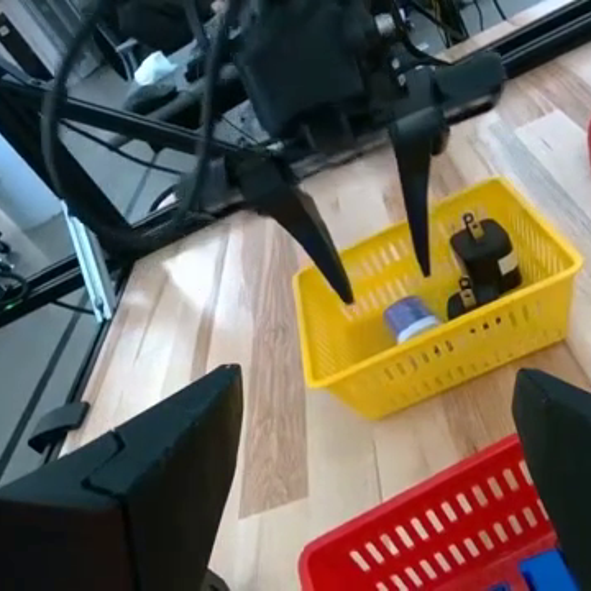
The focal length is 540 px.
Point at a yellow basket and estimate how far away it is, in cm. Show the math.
Location: (380, 375)
Edges: (302, 356), (567, 241)
Span in the image = sqrt((567 - 302)**2 + (356 - 241)**2) = 289 px
Actual span ~ 15.3 cm
Distance = focal length * actual span / span in the image = 540 * 15.3 / 289 = 28.6 cm
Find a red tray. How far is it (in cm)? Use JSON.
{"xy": [448, 536], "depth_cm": 22.0}
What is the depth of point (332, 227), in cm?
51.2
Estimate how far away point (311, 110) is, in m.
0.23
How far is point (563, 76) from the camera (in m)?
0.52
